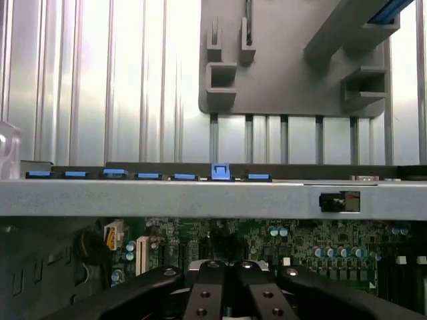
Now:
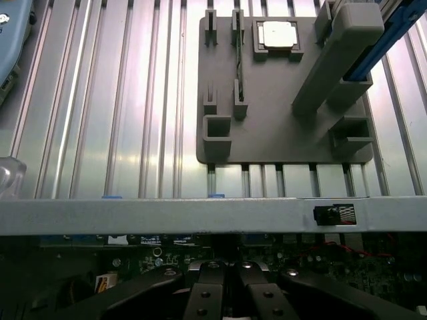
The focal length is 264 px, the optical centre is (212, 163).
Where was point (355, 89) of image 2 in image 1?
[379, 33]
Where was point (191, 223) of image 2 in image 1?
[195, 207]
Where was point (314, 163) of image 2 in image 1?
[321, 116]
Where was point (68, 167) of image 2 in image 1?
[64, 115]
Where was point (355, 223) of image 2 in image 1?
[359, 209]
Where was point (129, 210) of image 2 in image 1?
[133, 193]
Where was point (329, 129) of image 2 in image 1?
[342, 79]
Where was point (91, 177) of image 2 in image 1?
[89, 126]
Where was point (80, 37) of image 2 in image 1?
out of view
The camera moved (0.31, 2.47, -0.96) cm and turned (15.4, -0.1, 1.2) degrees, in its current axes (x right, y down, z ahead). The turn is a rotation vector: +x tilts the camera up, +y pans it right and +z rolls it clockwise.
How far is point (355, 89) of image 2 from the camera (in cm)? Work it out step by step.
In image 1: (379, 33)
Lens distortion: small
Corrected for the turn = (379, 33) rotated by (-15.4, 0.1, -1.2) degrees = (363, 109)
Disparity in y = 109 - 89 = 20 px
Pixels from centre = 109 - 163 = -54 px
Depth = (focal length · move down - pixels from centre · move ahead) / disparity = (264 · 2.47 - (-54) · (-0.96)) / 20 = (652.08 - 51.84) / 20 = 600.24 / 20 = 30.0 cm
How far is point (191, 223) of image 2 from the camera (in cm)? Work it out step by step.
In image 1: (195, 207)
Lens distortion: small
Corrected for the turn = (195, 207) rotated by (-15.4, 0.1, -1.2) degrees = (196, 286)
Disparity in y = 286 - 223 = 63 px
Pixels from centre = 286 - 163 = 123 px
Depth = (focal length · move down - pixels from centre · move ahead) / disparity = (264 · 2.47 - 123 · (-0.96)) / 63 = (652.08 - (-118.08)) / 63 = 770.16 / 63 = 12.2 cm
